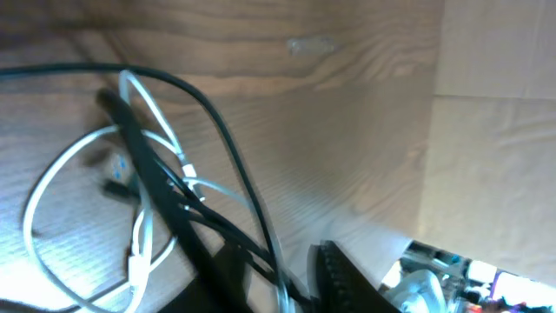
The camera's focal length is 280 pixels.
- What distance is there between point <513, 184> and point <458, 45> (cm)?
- About 33.5 centimetres, straight-line.
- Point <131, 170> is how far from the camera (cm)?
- Around 17.7 centimetres.
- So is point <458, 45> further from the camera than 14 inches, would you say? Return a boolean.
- true
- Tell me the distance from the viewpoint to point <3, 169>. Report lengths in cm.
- Depth: 13.2 centimetres.
